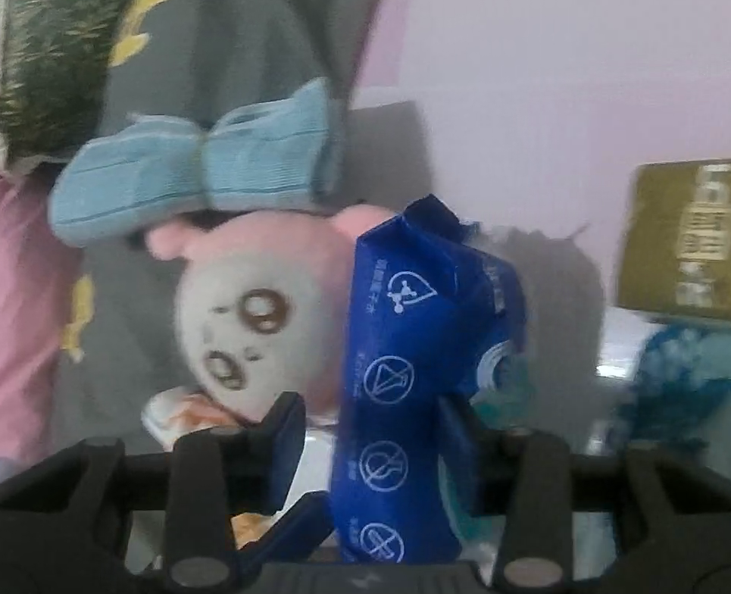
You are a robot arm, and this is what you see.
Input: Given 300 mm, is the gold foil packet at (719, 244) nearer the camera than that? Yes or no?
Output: Yes
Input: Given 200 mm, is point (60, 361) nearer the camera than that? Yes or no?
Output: No
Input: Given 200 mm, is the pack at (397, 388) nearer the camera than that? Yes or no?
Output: Yes
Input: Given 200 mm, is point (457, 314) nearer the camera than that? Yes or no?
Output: Yes
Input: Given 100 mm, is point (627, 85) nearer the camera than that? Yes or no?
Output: No
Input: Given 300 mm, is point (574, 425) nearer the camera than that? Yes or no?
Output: Yes
